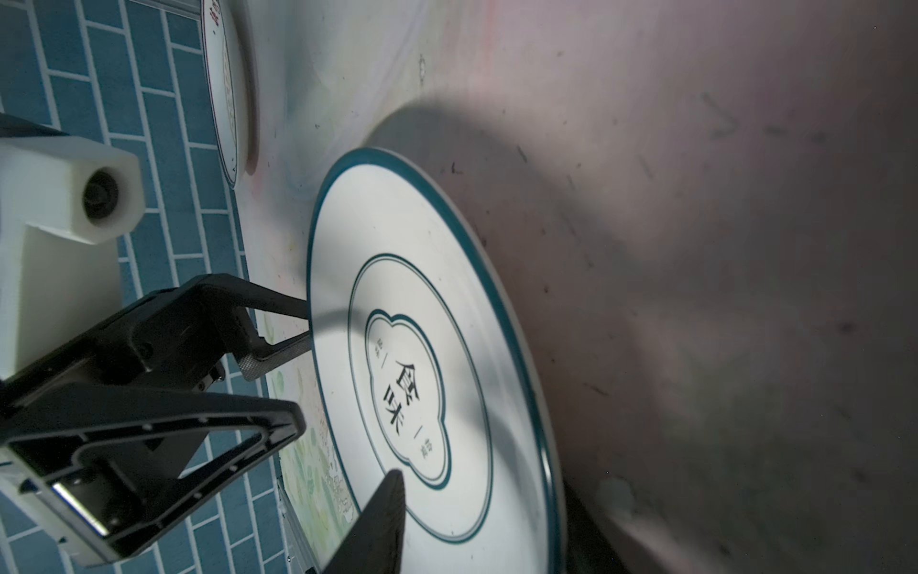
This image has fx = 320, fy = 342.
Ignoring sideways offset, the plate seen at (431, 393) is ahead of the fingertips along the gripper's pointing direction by 3.2 centimeters.
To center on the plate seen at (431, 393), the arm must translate left.
